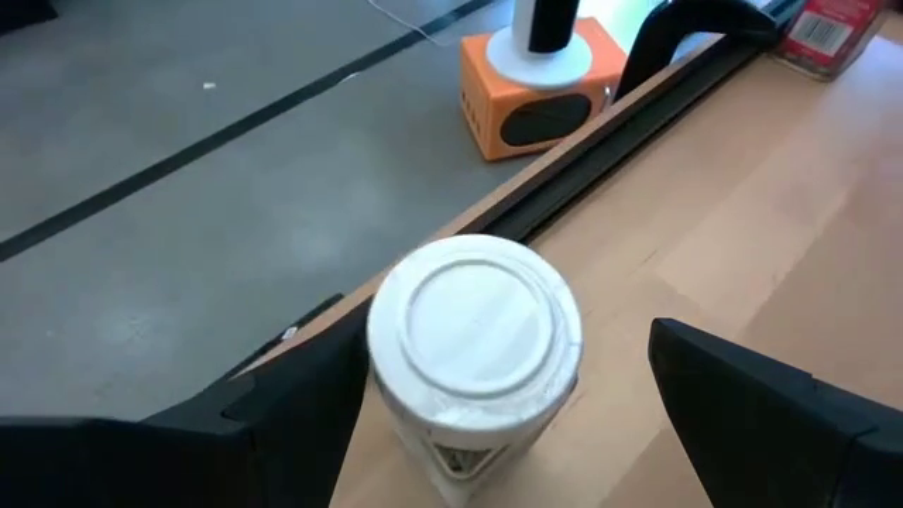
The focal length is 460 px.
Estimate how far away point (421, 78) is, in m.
1.691
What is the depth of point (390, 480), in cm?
17.5
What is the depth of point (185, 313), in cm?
115.0
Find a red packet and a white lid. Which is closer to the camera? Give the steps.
Red packet: pixel (831, 30), depth ≈ 28.8 cm
White lid: pixel (473, 332), depth ≈ 9.2 cm
Depths: 9.2 < 28.8
Answer: white lid
